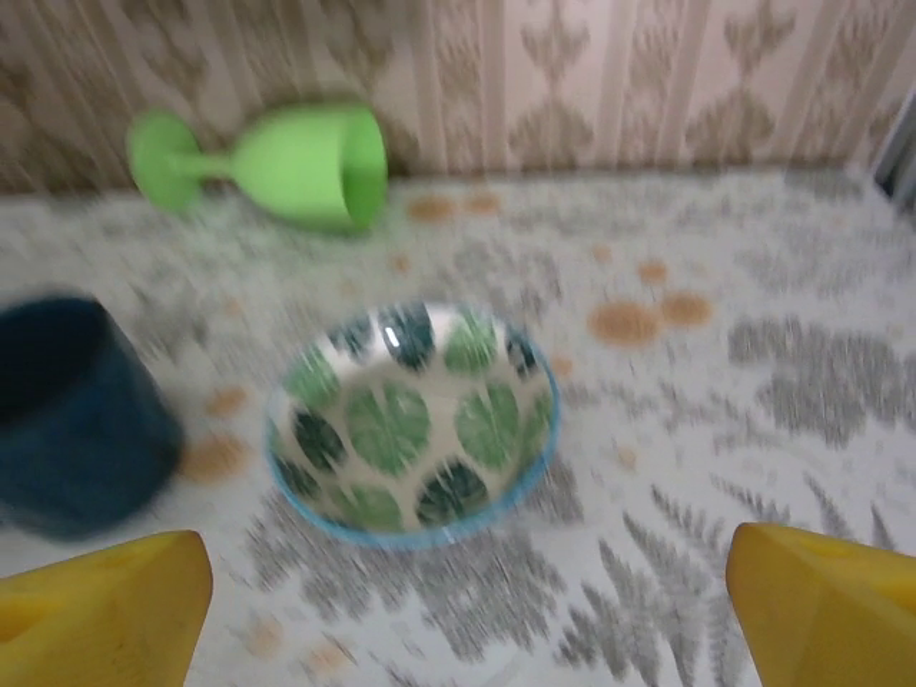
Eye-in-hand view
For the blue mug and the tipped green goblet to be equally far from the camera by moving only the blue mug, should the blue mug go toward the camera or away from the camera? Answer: away from the camera
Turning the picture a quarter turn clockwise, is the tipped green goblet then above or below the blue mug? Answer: below
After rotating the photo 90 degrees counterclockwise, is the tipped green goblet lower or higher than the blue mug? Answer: higher
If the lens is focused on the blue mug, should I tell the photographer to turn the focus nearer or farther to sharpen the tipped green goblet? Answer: farther
